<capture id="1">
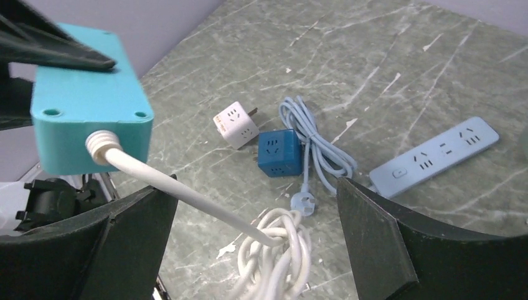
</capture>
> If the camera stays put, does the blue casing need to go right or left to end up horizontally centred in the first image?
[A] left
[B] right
B
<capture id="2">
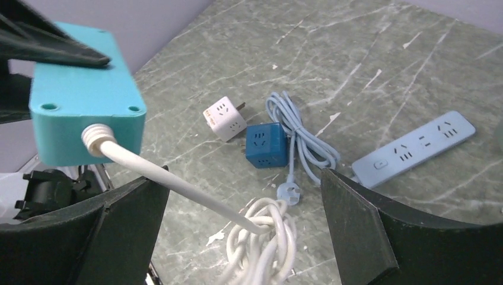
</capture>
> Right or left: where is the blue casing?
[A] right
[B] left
B
